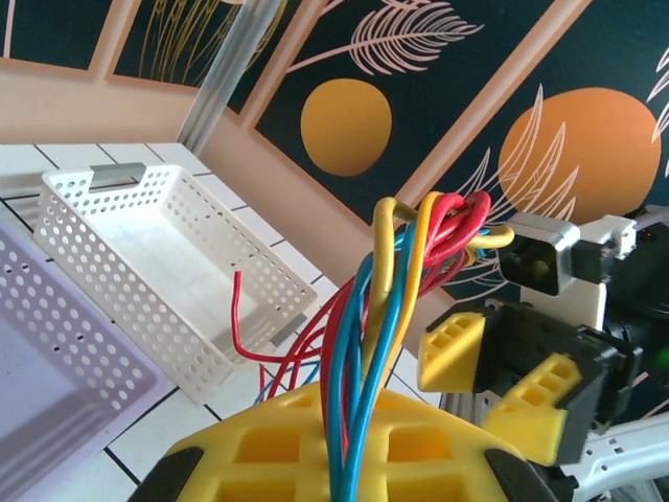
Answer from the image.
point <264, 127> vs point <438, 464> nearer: Point <438, 464>
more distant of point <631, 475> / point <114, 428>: Point <631, 475>
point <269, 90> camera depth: 31.5 inches
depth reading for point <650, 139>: 24.2 inches
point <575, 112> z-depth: 25.1 inches
